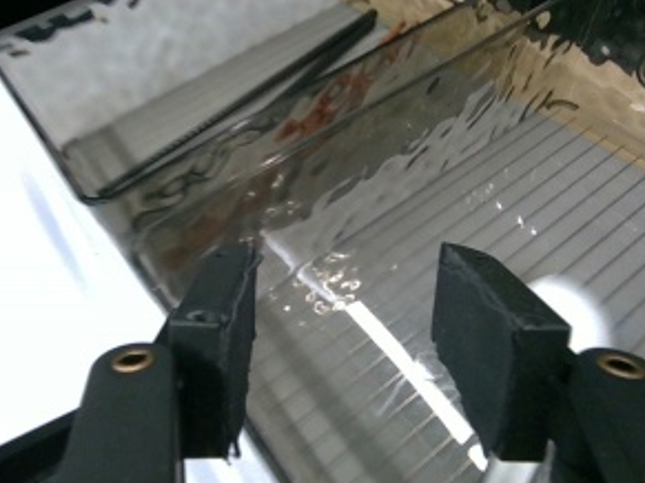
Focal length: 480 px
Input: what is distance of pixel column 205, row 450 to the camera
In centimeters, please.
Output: Roughly 7.3 centimeters from the viewpoint.
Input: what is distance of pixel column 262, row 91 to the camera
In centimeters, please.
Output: Roughly 32.0 centimeters from the viewpoint.
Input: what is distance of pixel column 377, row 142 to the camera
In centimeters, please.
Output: Roughly 21.1 centimeters from the viewpoint.
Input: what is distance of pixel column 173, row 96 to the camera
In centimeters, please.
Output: Roughly 32.5 centimeters from the viewpoint.
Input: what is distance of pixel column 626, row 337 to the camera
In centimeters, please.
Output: Roughly 20.5 centimeters from the viewpoint.
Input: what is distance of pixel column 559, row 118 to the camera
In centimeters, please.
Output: Roughly 28.6 centimeters from the viewpoint.
